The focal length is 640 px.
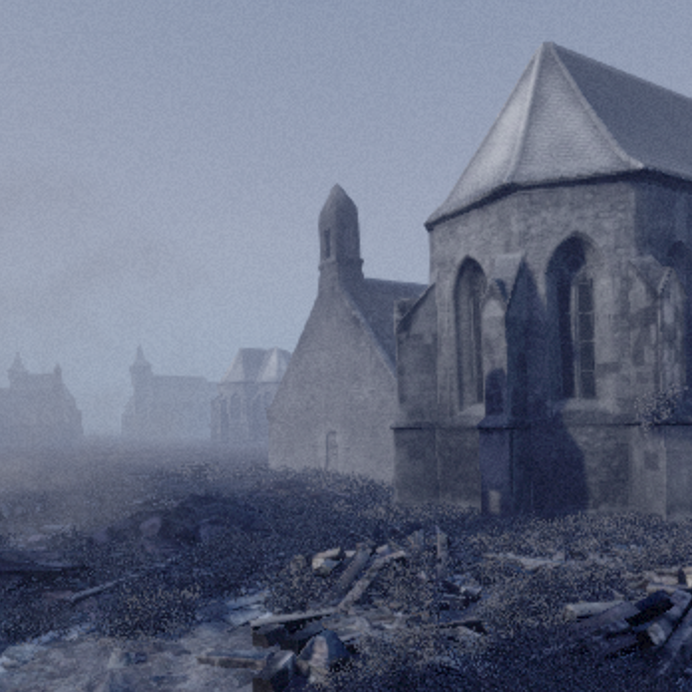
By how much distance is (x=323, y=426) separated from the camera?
96.2 feet

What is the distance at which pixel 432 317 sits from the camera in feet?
54.0

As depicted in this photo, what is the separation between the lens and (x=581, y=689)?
462cm

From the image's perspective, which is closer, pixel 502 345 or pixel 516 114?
pixel 502 345

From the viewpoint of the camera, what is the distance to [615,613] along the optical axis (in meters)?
6.04

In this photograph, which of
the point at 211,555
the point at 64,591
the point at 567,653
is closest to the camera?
the point at 567,653

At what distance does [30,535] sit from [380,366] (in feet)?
45.5

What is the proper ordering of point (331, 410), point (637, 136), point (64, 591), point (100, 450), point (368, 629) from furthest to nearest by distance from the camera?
point (100, 450)
point (331, 410)
point (637, 136)
point (64, 591)
point (368, 629)

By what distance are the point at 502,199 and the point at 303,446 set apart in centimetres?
1896

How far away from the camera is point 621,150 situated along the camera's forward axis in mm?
14630

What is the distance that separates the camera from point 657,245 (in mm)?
14235

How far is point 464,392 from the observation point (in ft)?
52.0

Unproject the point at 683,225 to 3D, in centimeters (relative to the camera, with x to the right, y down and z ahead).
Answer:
(773, -267, 1475)

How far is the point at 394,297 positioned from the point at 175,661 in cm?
2429

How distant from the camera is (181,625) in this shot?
7.25 m

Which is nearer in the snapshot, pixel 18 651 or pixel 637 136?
pixel 18 651

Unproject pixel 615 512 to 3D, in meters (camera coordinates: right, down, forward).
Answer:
(5.86, 3.62, 13.24)

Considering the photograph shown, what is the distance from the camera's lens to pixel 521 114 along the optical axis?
16.4 m

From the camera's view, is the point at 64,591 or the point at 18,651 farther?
the point at 64,591

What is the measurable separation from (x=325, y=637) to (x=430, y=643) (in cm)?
134

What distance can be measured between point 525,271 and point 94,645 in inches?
441

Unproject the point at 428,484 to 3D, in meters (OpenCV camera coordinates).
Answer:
(2.15, 3.59, 15.94)

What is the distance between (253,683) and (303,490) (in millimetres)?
13554
